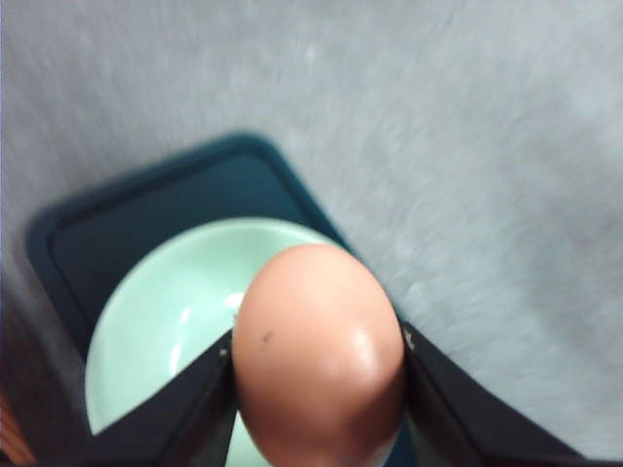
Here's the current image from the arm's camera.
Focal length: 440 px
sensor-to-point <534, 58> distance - 437 millimetres
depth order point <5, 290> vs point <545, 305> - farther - point <545, 305>
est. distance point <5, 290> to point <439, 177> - 294 millimetres
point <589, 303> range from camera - 333 millimetres
